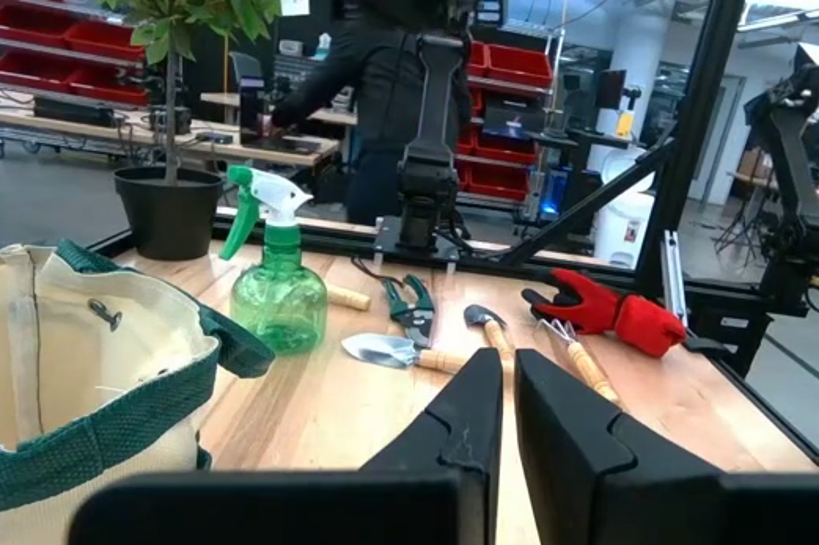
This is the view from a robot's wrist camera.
Operator: To put the bag seen at [93, 351] at the image centre by sliding the object itself, should it move right or left?
Robot: right
Operator: To widen the gap between the wooden tool handle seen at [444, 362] and the green spray bottle seen at [279, 291] by moving only the wooden tool handle, should it be shoved left or right in the image?
Robot: right
Operator: Quick one: tapping the wooden tool handle to move it farther from the green spray bottle seen at [279, 291]. right or left side, as seen in the image?
Robot: left
